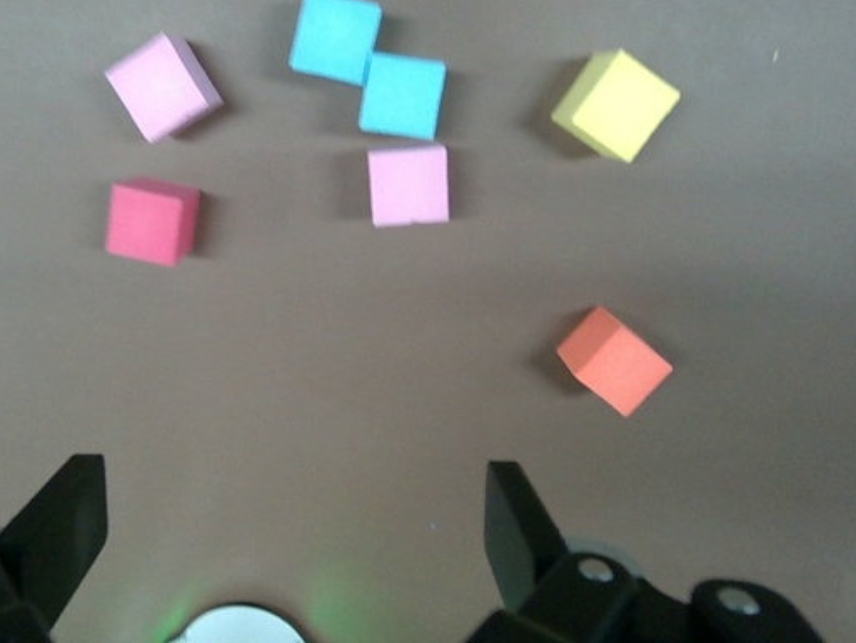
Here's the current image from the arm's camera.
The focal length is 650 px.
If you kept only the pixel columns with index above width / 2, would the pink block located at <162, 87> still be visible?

No.

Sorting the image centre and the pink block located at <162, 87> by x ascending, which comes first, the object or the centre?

The object.

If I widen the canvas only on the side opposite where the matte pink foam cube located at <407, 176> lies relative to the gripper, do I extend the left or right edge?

Left.

